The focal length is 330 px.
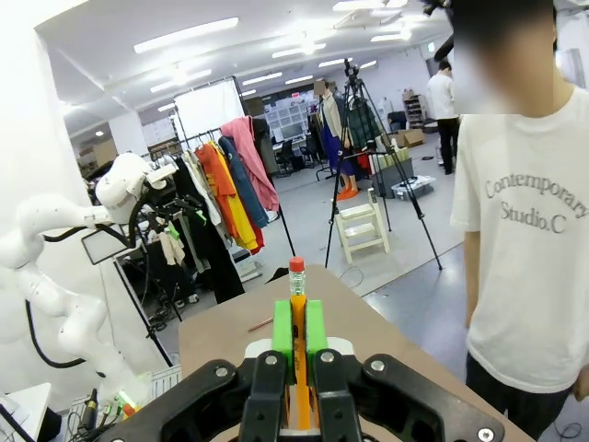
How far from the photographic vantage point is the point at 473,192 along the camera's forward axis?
2.052 feet

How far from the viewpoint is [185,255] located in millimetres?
2218

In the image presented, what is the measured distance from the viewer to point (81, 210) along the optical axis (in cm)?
88.7

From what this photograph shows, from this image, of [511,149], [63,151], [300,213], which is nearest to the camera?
[511,149]

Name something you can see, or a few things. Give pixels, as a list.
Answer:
- orange pencil (296, 305)

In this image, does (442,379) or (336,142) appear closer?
(442,379)

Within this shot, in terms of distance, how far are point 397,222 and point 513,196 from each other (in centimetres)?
329.7

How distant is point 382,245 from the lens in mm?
3315

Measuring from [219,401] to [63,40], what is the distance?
10.268 ft

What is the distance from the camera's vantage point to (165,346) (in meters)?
2.601

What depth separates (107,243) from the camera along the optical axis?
1241mm

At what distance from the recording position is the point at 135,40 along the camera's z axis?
2685 mm

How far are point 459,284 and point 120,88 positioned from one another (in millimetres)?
4716

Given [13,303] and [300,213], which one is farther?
[300,213]

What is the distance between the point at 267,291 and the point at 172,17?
2780 millimetres

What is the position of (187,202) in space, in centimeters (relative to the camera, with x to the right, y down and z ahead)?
(-29.6, -8.1, 88.4)

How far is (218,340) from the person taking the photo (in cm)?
102.9

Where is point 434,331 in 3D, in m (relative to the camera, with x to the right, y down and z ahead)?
(0.913, 0.657, 1.997)
